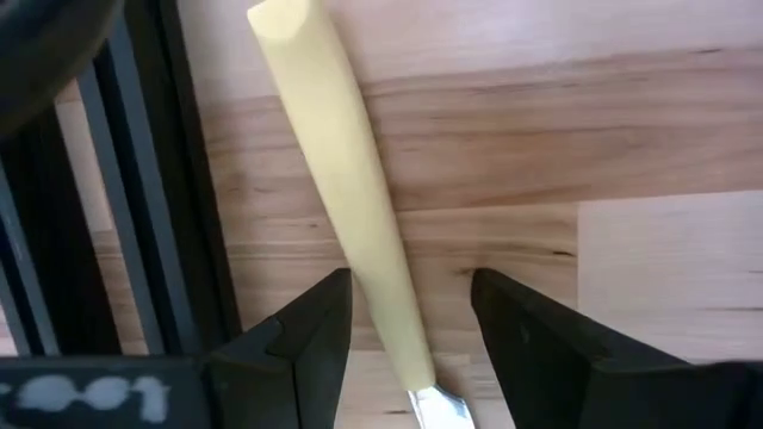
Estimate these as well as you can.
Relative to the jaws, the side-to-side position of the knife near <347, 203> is 0.020 m to the left.
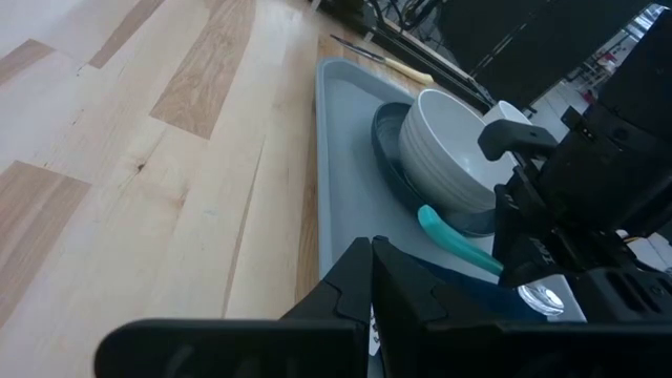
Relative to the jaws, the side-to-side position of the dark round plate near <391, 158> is 0.048 m to the right.
